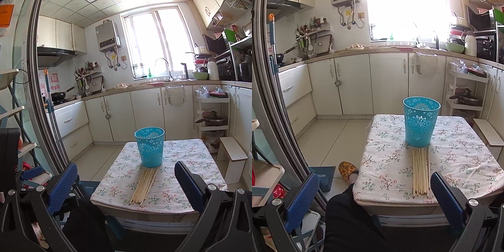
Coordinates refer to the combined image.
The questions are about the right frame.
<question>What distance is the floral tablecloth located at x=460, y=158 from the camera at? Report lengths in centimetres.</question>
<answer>42 cm</answer>
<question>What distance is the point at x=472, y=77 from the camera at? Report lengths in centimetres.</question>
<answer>91 cm</answer>
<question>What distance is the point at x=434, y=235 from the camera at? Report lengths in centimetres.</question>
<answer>51 cm</answer>
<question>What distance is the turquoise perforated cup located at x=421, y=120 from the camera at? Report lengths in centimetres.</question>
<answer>44 cm</answer>
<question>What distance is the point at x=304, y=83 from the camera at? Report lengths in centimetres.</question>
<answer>130 cm</answer>
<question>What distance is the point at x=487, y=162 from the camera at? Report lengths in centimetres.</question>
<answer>37 cm</answer>
